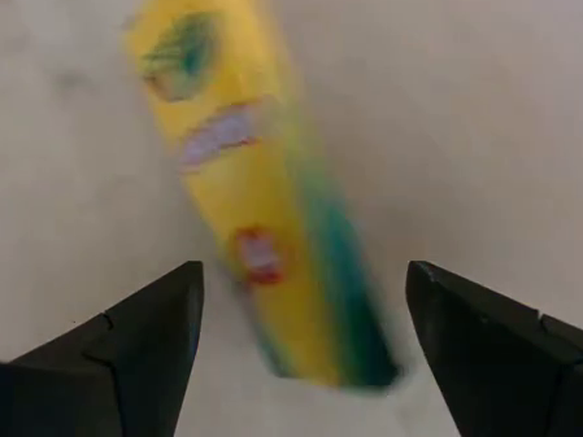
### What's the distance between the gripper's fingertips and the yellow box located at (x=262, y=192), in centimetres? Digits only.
3.1

